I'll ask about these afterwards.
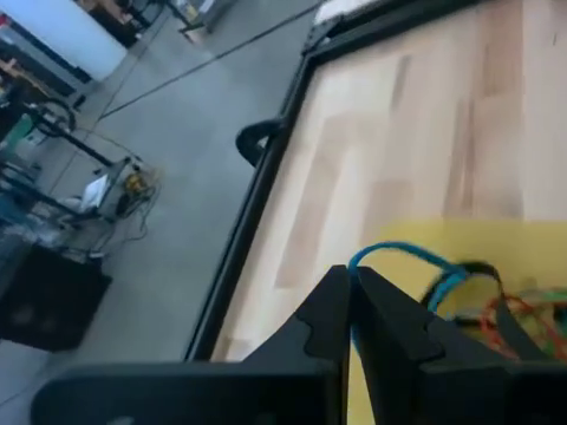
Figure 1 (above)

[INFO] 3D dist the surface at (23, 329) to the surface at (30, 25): 3.6 m.
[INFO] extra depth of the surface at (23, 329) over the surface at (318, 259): 1.8 m.
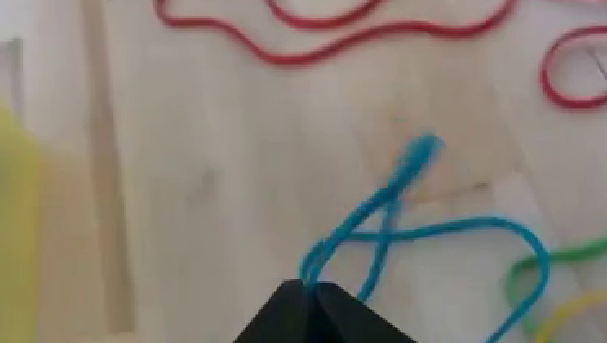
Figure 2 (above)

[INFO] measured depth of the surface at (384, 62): 0.2 m.
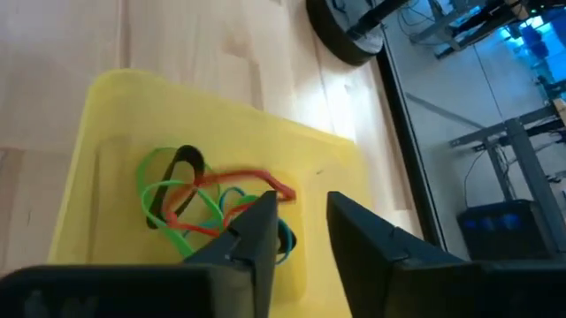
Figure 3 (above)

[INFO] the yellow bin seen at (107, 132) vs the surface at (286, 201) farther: The surface at (286, 201).
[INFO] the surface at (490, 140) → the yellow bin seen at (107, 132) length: 3.3 m.
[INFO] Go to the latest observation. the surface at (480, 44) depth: 3.8 m.
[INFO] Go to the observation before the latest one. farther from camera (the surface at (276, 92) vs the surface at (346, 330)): The surface at (276, 92).
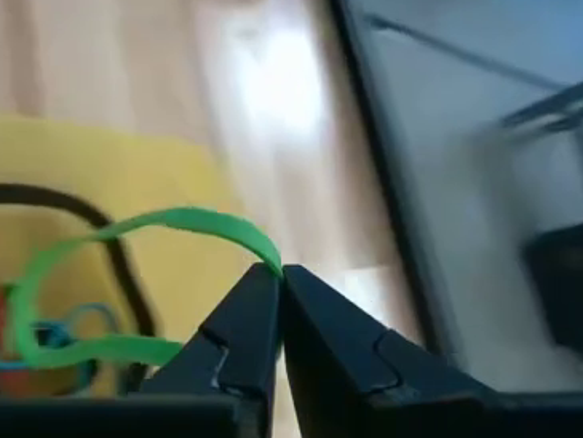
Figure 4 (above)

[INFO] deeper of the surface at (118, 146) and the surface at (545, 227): The surface at (545, 227).
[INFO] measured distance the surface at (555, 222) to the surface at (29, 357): 3.1 m.
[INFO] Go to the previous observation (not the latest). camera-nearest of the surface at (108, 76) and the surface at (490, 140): The surface at (108, 76).
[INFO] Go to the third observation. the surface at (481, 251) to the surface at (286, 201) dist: 2.5 m.
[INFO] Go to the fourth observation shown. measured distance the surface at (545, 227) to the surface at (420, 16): 1.2 m.
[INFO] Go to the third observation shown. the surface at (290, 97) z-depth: 0.3 m.
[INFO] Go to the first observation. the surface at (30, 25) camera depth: 4.3 m.
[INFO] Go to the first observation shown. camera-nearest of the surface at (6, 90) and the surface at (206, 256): The surface at (206, 256).
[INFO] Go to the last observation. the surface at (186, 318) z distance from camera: 0.2 m.
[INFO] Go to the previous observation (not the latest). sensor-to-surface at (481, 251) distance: 2.2 m.
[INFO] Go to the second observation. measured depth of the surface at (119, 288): 0.2 m.
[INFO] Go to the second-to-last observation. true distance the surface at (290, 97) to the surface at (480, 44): 4.7 m.
